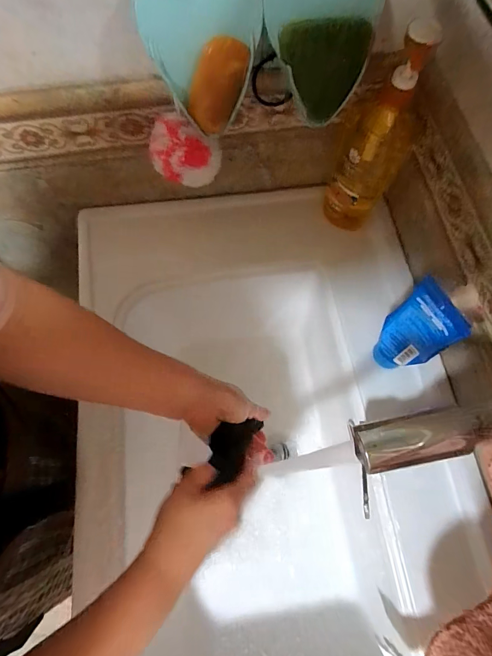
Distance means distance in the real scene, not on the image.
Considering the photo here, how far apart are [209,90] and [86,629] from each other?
1.484ft

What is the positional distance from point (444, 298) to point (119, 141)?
425 millimetres

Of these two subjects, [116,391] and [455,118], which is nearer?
[116,391]

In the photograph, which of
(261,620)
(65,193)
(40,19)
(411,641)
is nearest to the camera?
(40,19)

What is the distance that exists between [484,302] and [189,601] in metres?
0.54

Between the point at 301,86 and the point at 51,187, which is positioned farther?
the point at 51,187

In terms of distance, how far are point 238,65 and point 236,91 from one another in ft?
0.07

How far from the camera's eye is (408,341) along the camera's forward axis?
41.3 centimetres

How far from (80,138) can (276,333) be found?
0.40 m

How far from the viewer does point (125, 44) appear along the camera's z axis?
34.3 centimetres

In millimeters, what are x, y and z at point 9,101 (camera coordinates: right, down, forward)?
(-261, -250, 382)

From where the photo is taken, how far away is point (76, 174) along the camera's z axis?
0.48m

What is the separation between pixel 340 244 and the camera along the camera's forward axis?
569 mm

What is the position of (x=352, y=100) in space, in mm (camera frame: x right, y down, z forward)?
(134, -285, 435)

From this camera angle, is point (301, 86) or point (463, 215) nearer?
point (301, 86)

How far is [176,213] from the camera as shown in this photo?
55.2 cm

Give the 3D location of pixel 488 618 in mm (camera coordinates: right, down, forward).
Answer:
(189, 227, 270)

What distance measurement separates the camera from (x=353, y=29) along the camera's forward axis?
293mm

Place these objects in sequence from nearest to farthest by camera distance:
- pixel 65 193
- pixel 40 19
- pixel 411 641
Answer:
pixel 40 19
pixel 411 641
pixel 65 193

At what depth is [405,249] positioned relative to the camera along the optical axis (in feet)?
1.67

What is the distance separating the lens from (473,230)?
36.3cm

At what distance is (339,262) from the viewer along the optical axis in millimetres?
580

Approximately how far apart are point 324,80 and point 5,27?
0.30 meters
